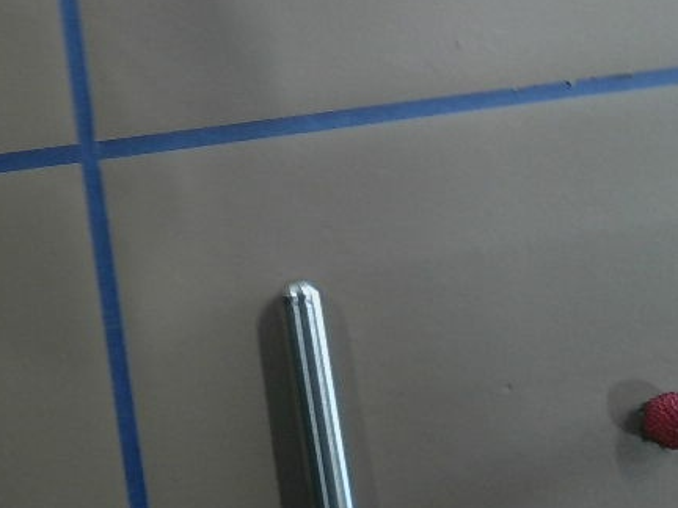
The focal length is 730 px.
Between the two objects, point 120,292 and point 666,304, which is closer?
point 120,292

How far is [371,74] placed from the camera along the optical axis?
401mm

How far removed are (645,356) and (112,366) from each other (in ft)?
0.96

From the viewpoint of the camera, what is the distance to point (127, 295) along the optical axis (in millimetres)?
374

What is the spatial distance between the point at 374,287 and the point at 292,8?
0.16 meters

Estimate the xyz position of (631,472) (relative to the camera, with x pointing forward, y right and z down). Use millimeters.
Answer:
(414, 161, 121)

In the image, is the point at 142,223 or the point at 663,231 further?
the point at 663,231

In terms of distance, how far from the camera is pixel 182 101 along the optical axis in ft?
1.26

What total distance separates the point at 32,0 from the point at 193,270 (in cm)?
16.4

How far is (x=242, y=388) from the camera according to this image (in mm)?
381

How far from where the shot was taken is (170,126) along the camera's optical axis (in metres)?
0.38

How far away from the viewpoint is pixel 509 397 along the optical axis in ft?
1.33

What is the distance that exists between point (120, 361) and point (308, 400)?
0.328 feet

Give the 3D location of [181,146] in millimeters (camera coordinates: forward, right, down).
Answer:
(383, -84, -57)

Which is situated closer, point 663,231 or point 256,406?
point 256,406

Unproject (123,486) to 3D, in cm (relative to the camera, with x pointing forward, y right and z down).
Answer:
(36.9, -11.2, 12.1)

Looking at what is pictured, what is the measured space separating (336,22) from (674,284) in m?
0.24

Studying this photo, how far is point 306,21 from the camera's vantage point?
1.301ft

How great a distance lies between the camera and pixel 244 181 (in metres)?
0.39

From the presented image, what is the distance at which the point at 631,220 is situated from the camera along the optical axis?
0.42 meters

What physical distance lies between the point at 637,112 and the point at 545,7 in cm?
7.8
